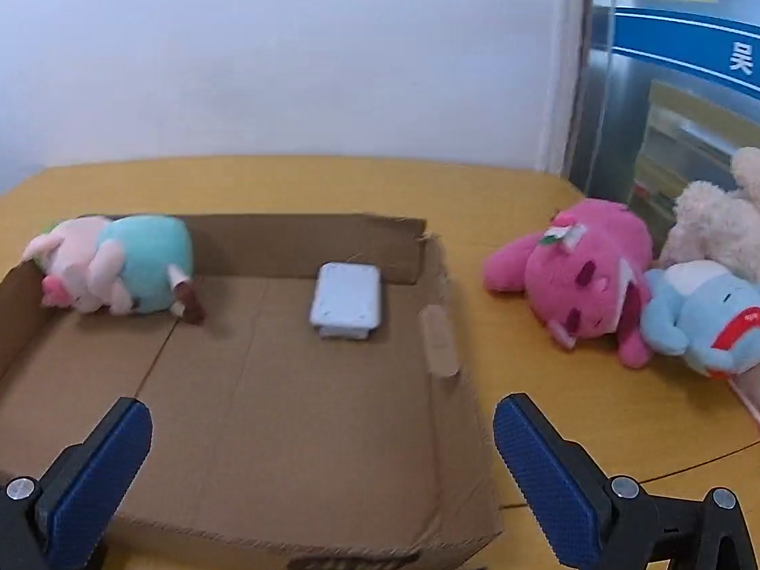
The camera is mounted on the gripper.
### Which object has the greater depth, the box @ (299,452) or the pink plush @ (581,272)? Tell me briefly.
The pink plush.

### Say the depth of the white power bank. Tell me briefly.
Approximately 41.9 cm.

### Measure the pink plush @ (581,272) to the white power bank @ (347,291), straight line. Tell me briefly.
Estimated: 23.7 cm.

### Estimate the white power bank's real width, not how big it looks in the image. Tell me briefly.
Somewhere near 6.5 cm.

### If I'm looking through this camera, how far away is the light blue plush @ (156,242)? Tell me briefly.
Approximately 38.1 cm.

